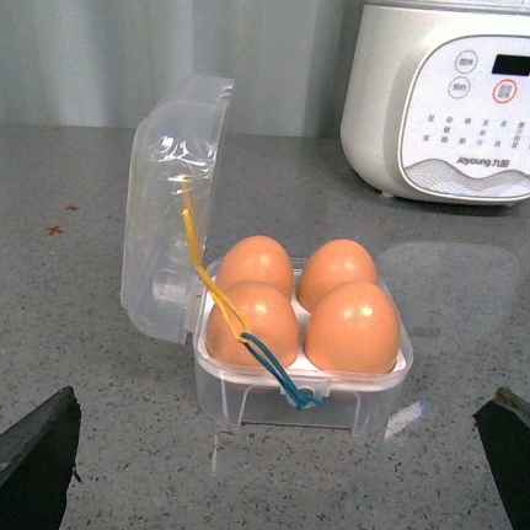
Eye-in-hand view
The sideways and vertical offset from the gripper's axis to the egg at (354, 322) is 0.042 metres to the right and 0.043 metres down.
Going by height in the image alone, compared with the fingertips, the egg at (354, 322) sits higher.
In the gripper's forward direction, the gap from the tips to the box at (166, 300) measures 0.095 metres.
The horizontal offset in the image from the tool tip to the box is 0.037 metres to the left.
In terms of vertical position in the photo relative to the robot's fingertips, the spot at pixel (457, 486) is further down.
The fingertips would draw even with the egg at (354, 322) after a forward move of 0.101 metres.
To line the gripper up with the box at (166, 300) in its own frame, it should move 0.037 metres to the left and 0.029 metres down.
